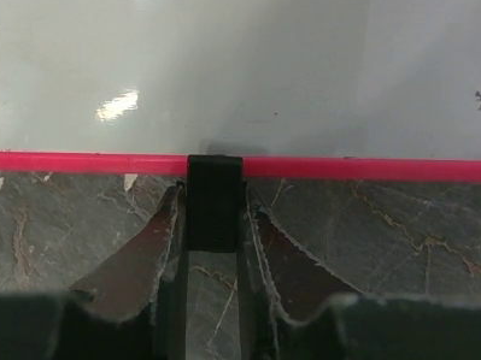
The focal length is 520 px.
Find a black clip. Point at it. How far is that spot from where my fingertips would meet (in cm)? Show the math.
Where the fingertips would meet: pixel (214, 199), depth ≈ 15.0 cm
Black clip: pixel (213, 177), depth ≈ 12.4 cm
Ahead = object depth - fingertip depth = 12.4 - 15.0 = -2.6 cm
Right of the fingertips ≈ 0.0 cm
Down from the fingertips ≈ -0.8 cm
Distance = √(ahead² + right² + down²) = √((-2.6)² + 0.0² + (-0.8)²) = 2.7 cm
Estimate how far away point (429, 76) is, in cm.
12.0
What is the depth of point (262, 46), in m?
0.122
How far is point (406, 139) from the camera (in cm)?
12.4
